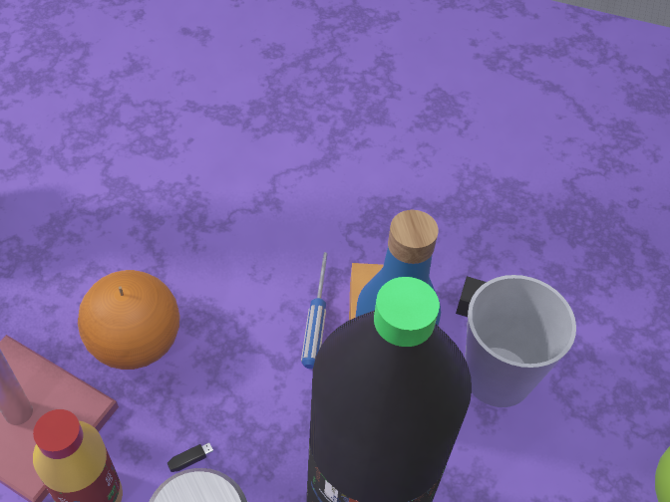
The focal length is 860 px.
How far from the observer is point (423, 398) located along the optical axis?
0.44 meters

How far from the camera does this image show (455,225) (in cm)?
83.6

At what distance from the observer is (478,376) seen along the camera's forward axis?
69.6 centimetres

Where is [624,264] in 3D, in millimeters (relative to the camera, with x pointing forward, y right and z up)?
(818, 273, -13)

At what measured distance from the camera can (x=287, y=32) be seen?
3.252 feet

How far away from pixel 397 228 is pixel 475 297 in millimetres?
162

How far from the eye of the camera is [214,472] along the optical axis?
0.56 metres

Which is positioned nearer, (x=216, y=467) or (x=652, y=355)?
(x=216, y=467)

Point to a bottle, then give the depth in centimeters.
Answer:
(74,460), 57.4 centimeters

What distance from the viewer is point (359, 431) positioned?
448 millimetres

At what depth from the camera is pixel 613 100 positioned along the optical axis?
0.95 meters

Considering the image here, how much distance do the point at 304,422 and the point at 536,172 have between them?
14.27 inches

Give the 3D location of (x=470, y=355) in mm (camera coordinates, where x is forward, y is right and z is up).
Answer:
(688, 108, -83)

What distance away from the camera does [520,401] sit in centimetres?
72.8

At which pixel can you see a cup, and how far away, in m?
[515,335], 0.736 m

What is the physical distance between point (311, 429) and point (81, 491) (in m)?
0.19

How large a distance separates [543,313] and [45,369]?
16.23 inches

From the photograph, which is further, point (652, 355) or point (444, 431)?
point (652, 355)

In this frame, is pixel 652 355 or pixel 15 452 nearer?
pixel 15 452

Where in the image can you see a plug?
(189, 457)
